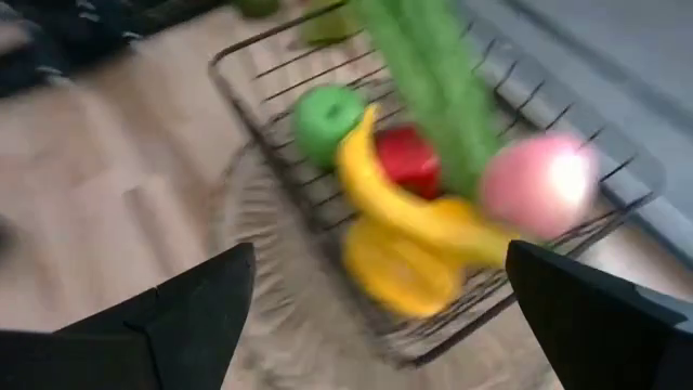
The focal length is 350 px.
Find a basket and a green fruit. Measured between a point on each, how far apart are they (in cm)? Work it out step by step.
Basket: at (263, 70), depth: about 45.6 cm
Green fruit: at (330, 106), depth: about 32.8 cm
Gap in the image plane: about 12.5 cm
Depth gap = 45.6 - 32.8 = 12.8 cm
Straight-line distance = sqrt(gap in the image plane^2 + depth gap^2) = sqrt(12.5^2 + 12.8^2) = 17.9 cm
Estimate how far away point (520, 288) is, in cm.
9.9
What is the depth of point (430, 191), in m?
0.318
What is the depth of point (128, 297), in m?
0.333
